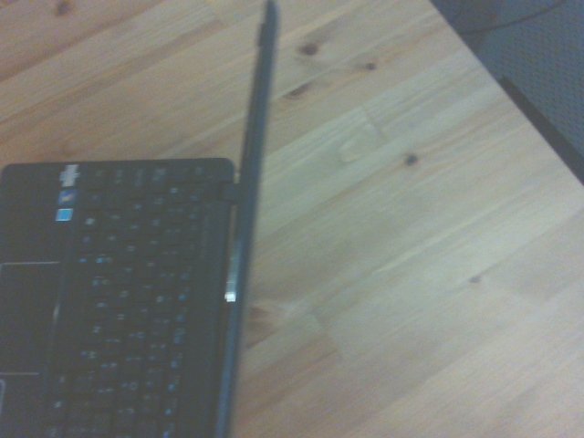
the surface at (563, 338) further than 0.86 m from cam no
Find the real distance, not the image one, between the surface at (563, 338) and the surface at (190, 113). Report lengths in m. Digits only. 0.365
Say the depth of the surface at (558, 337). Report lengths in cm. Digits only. 43.5
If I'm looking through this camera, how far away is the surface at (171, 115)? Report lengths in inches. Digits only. 19.8
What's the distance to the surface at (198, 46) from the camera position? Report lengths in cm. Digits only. 52.8
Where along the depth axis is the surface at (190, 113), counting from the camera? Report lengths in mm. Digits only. 504
